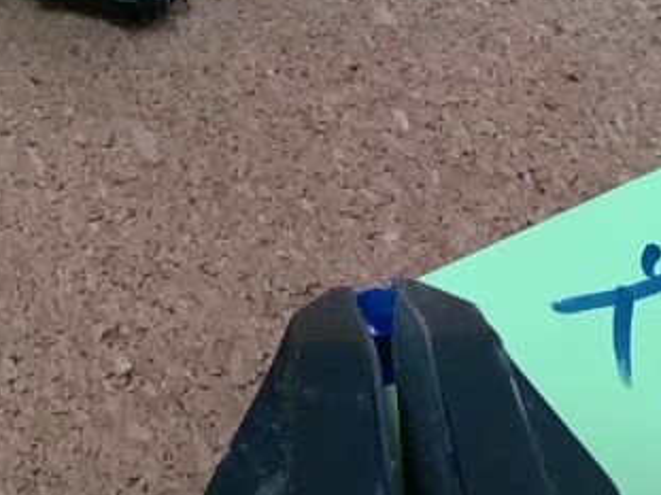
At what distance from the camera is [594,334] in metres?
0.112

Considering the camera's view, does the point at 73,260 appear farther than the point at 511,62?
No

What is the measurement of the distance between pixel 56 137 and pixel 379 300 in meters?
0.065

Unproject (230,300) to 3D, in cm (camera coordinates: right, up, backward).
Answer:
(-1.4, -0.7, -11.5)

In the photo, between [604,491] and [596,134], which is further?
[596,134]

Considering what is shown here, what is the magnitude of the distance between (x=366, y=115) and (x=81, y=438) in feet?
0.216

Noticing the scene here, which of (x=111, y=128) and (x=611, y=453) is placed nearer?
(x=611, y=453)

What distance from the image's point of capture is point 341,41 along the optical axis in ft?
0.476

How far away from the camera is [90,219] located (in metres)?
0.123

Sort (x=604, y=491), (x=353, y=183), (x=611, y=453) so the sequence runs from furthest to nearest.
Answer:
(x=353, y=183), (x=611, y=453), (x=604, y=491)

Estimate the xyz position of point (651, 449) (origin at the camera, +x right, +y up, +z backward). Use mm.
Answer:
(38, -24, -102)

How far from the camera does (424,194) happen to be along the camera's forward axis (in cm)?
12.6

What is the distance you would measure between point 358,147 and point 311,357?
2.27 inches

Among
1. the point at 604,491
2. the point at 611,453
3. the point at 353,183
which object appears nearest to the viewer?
the point at 604,491

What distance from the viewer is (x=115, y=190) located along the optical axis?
126 mm

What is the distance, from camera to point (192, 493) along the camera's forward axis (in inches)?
3.92

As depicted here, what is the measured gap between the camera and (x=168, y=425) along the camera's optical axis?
0.343 ft

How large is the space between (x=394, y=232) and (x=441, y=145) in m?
0.019

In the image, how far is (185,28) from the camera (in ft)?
0.484

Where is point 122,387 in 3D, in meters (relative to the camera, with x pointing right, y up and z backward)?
(-0.027, -0.018, -0.107)

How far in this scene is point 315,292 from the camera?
11.6 cm

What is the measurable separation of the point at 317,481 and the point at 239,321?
5.0 cm
